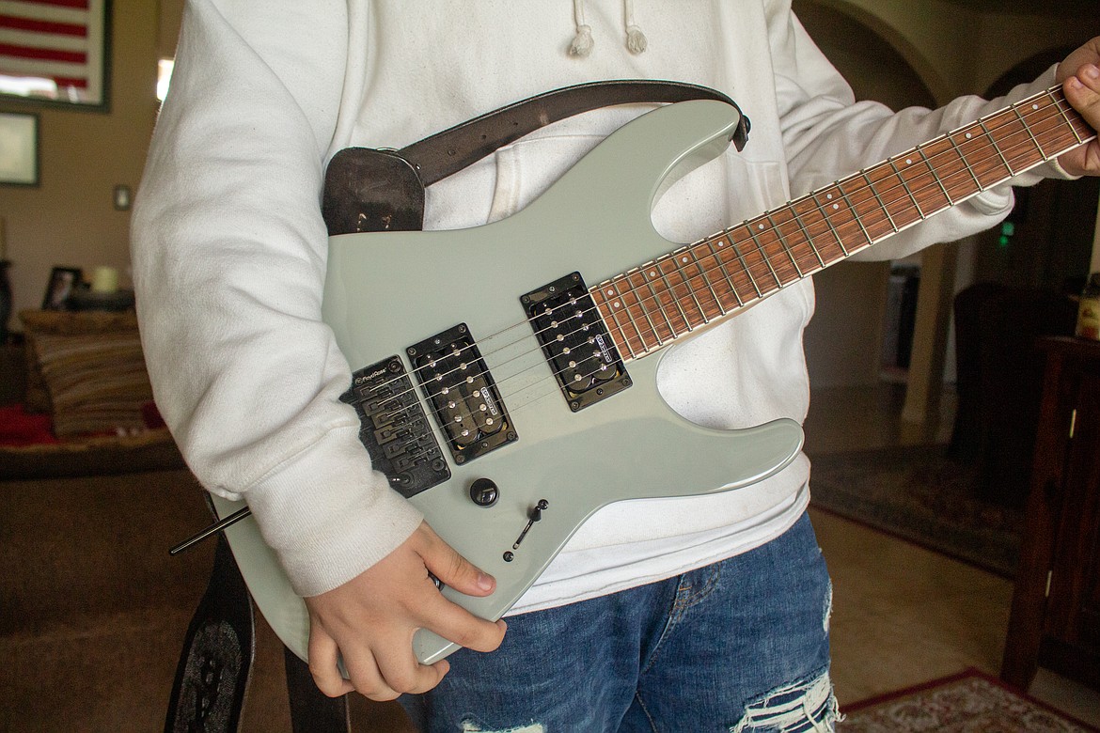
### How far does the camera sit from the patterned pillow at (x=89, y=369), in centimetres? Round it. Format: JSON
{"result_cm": 207}

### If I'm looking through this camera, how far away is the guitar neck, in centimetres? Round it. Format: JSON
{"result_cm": 65}

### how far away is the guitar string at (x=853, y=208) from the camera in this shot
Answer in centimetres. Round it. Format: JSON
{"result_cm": 65}

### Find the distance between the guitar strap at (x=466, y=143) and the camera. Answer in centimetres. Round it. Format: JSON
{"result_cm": 61}

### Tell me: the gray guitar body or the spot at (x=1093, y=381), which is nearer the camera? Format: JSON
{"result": "gray guitar body"}

